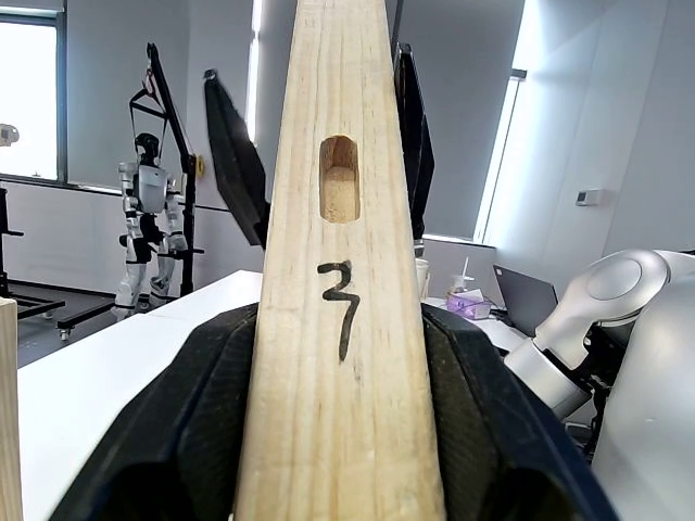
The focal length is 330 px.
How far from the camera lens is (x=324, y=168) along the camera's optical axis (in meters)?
0.11

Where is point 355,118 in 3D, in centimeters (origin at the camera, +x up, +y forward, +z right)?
(5.6, 11.0, 0.3)

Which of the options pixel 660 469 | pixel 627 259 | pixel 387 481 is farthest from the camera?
pixel 627 259

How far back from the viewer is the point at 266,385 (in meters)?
0.07

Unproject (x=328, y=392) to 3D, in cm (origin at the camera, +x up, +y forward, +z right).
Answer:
(-2.3, 7.1, -0.4)

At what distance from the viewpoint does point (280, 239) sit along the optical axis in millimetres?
90

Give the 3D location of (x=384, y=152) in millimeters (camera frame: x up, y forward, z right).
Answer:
(41, 103, 12)

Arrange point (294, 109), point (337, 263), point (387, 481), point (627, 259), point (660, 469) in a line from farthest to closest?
point (627, 259), point (660, 469), point (294, 109), point (337, 263), point (387, 481)

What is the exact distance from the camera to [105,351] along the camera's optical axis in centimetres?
61.8

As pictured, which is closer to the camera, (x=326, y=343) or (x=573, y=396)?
(x=326, y=343)

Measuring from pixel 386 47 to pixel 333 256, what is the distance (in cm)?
9.9

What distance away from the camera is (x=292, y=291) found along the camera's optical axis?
0.08 meters

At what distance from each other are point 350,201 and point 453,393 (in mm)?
65

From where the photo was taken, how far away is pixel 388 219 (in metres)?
0.09

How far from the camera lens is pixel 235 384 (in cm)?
6.9

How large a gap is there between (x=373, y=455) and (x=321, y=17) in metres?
0.17

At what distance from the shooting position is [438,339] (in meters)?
0.08

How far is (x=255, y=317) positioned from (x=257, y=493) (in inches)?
1.48

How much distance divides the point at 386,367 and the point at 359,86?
100 millimetres

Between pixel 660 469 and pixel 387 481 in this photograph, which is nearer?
pixel 387 481

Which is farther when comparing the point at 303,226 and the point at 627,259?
the point at 627,259

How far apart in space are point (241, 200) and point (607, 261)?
0.30 metres

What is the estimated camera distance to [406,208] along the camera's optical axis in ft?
0.32
